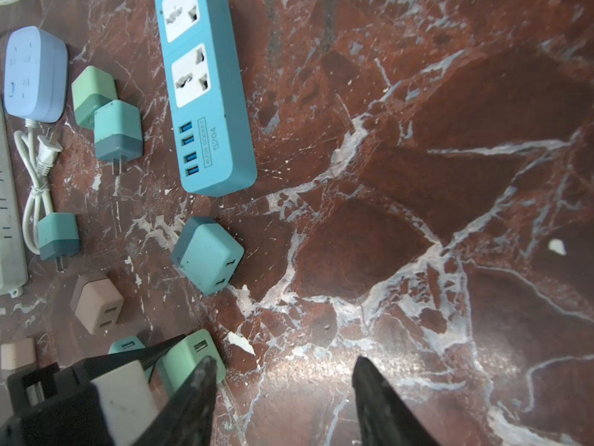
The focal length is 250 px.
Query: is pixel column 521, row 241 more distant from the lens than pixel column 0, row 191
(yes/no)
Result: No
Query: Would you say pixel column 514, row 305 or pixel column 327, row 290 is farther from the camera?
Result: Pixel column 327, row 290
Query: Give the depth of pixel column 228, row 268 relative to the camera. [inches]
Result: About 7.4 inches
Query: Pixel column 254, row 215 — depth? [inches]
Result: About 7.7 inches
